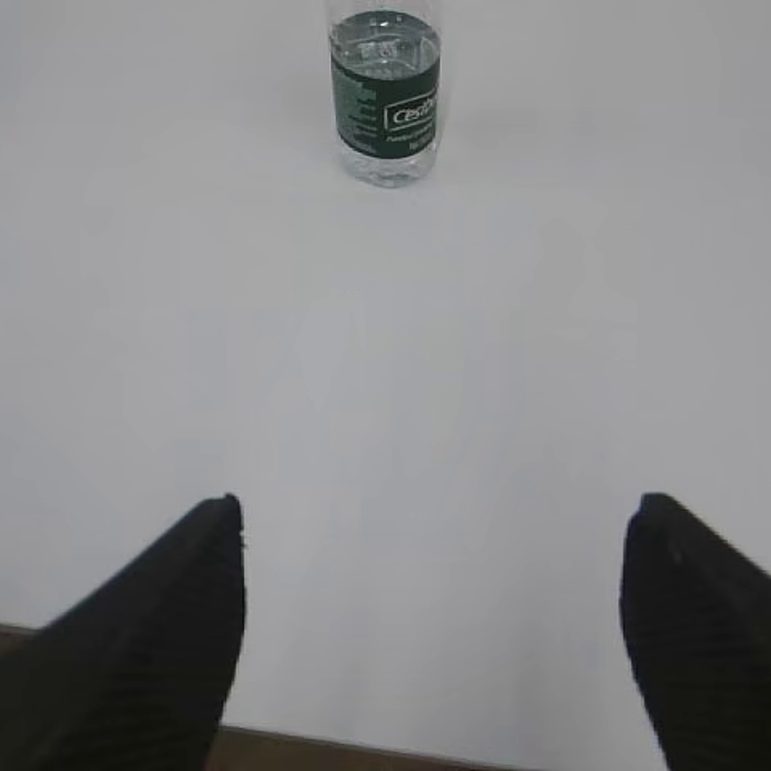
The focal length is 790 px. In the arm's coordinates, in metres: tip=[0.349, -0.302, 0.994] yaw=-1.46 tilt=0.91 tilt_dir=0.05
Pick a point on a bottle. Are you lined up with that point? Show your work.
Bottle: pixel (386, 95)
Spot straight below the gripper: (374, 678)
Offset right in the picture ~ 0.000 m
Offset up in the picture ~ 0.278 m
Picture right, in the arm's axes = (cos(yaw), sin(yaw)) = (cos(-1.46), sin(-1.46)) = (0.111, -0.994)
Picture up, in the arm's axes = (-sin(yaw), cos(yaw)) = (0.994, 0.111)
Move = offset right * picture right + offset up * picture up = 0.000 * (0.111, -0.994) + 0.278 * (0.994, 0.111) = (0.276, 0.031) m
Goal = tip + move = (0.349, -0.302) + (0.276, 0.031) = (0.625, -0.271) m
Distance to move = sqrt(0.276**2 + 0.031**2) = 0.278 m
Lined up (within 0.02 m)? 0.278 >= 0.02, so no
